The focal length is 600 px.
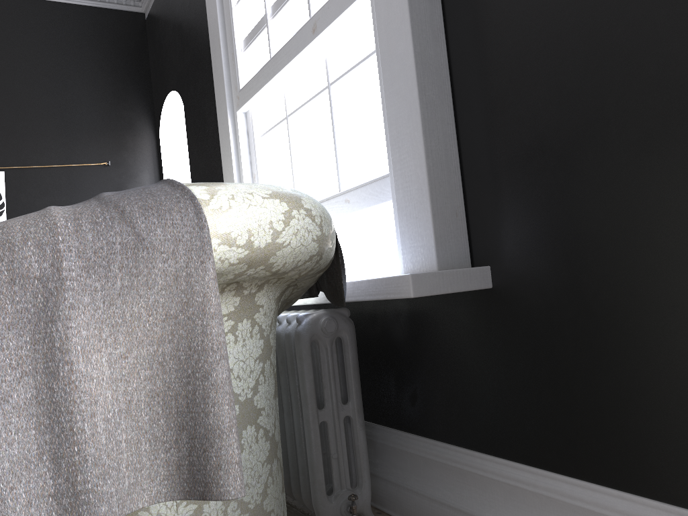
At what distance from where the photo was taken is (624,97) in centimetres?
137

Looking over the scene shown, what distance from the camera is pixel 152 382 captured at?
0.97 metres

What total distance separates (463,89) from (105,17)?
4.43 metres

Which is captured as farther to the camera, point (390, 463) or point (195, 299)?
point (390, 463)

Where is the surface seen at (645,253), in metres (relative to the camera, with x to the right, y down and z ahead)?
(0.68, -0.04, 1.35)

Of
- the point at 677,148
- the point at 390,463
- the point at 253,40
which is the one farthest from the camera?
the point at 253,40

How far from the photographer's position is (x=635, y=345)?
4.56 ft

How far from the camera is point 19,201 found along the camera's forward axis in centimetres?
471

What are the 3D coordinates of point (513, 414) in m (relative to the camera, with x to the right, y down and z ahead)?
(0.50, 0.43, 1.75)

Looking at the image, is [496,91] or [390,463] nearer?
[496,91]

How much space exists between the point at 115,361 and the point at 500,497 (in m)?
1.31

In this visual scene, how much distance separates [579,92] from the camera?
1470 millimetres

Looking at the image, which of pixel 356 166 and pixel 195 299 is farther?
pixel 356 166

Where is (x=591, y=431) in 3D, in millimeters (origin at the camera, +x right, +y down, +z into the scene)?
(630, 412, 1516)

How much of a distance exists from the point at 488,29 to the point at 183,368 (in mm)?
1317

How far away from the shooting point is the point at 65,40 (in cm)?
497

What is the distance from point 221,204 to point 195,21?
348 centimetres

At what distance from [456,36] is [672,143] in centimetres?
80

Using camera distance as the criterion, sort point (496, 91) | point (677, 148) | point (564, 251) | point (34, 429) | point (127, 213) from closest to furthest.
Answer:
point (34, 429)
point (127, 213)
point (677, 148)
point (564, 251)
point (496, 91)

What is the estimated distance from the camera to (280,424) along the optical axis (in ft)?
7.60

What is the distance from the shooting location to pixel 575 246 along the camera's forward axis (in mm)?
1516

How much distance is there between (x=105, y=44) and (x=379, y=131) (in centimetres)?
393

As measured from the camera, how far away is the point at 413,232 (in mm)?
1874
